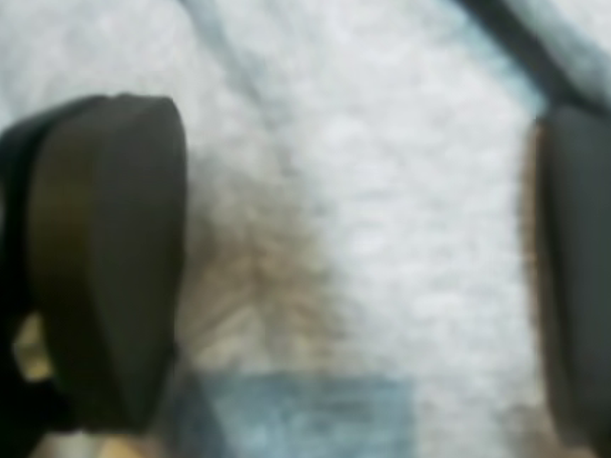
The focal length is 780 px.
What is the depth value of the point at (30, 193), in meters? around 0.085 m
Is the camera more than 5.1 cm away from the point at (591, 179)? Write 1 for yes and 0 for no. 1
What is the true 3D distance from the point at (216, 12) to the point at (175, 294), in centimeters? around 4.5 cm
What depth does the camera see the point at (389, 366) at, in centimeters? around 11.3 cm
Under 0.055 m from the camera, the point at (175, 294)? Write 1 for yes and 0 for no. 0
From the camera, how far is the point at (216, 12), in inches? around 4.9 in
